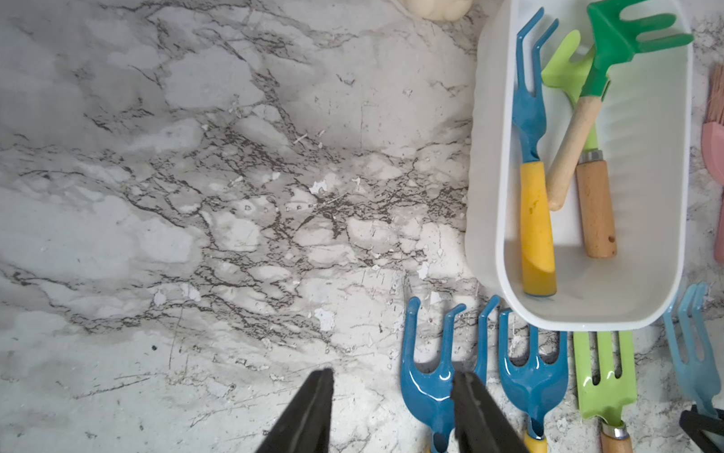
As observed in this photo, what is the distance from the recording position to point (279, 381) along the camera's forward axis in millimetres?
225

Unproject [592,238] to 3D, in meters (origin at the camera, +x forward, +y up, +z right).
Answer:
(0.244, -0.009, 0.200)

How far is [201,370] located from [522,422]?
0.860 feet

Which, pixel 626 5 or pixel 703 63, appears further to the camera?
pixel 703 63

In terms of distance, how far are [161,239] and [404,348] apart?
182 millimetres

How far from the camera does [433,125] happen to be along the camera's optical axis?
0.780ft

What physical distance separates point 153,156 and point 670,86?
38.2 cm

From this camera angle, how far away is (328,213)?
0.23 m

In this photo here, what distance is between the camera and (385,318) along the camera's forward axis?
23.6cm

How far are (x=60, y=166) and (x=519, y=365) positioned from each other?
0.35 metres

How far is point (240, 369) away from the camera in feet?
0.72

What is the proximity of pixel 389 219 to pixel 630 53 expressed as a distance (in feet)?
0.75

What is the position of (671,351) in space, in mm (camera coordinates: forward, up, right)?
(274, -115, 308)

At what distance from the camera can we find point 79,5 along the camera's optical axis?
19.8cm

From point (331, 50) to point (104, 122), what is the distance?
0.15 metres

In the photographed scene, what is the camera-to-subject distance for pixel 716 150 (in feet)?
0.94

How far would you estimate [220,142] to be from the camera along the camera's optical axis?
21.3 cm

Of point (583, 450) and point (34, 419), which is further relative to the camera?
point (583, 450)

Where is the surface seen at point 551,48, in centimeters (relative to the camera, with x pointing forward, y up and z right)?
(25.0, 14.9, 17.0)

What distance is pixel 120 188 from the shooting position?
8.05 inches

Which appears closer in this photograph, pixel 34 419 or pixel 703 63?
pixel 34 419
